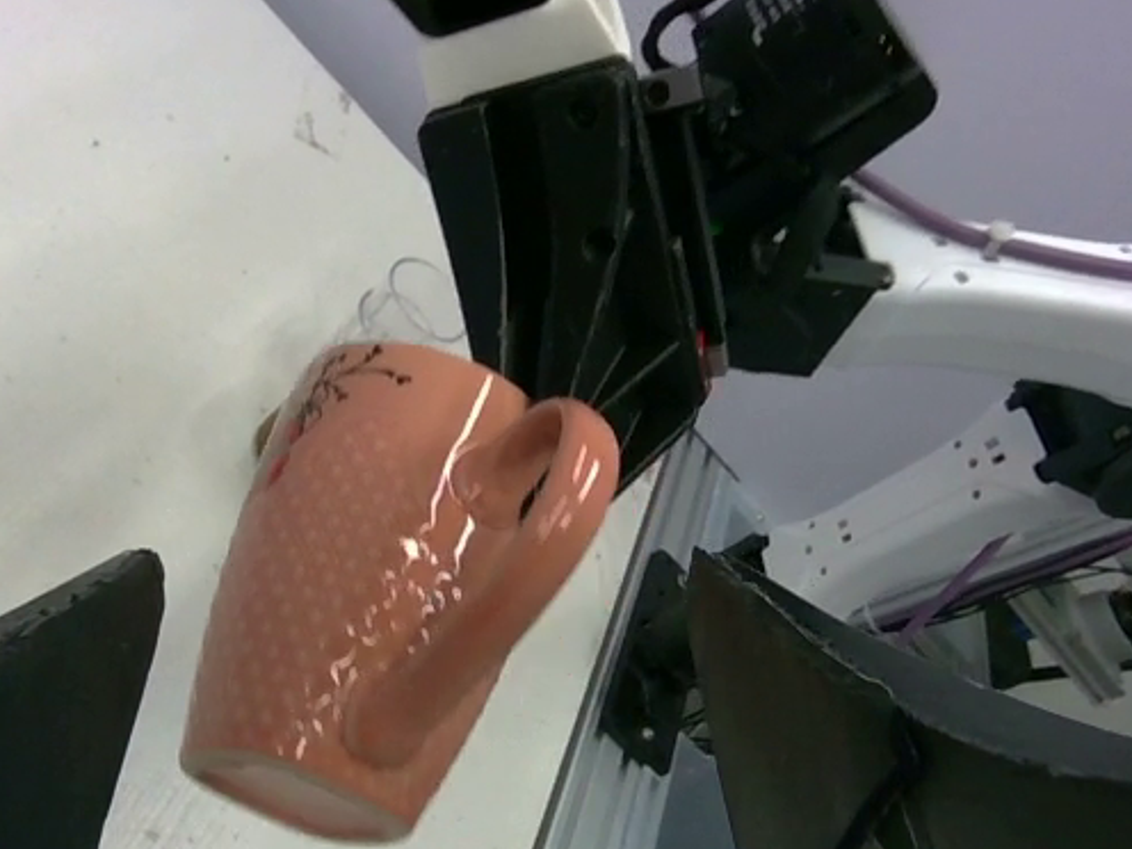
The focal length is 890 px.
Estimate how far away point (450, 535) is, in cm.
19.6
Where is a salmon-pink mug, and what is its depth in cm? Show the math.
Position in the image: (400, 551)
Endpoints: (291, 824), (481, 369)
Span in pixels = √((481 − 291)² + (824 − 369)²) = 493 px
Actual span ≈ 11.2 cm
Depth = focal length × actual span ÷ span in pixels = 890 × 11.2 ÷ 493 = 20.2 cm
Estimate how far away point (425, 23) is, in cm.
23.6
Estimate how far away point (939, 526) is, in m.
0.519
